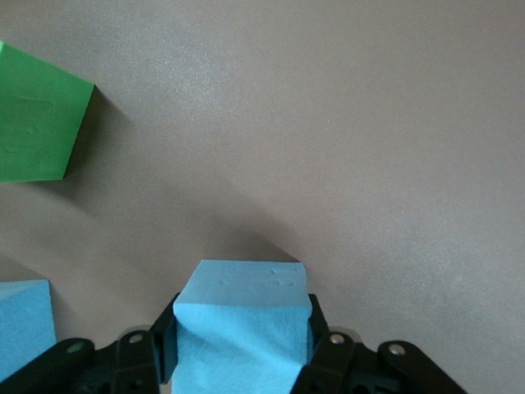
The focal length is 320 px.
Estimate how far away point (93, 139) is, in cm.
18.5
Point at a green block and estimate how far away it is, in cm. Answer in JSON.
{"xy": [44, 100], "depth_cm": 15.2}
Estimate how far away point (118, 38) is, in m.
0.178
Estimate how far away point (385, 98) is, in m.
0.175
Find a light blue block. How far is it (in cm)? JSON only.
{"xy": [243, 312], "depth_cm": 13.0}
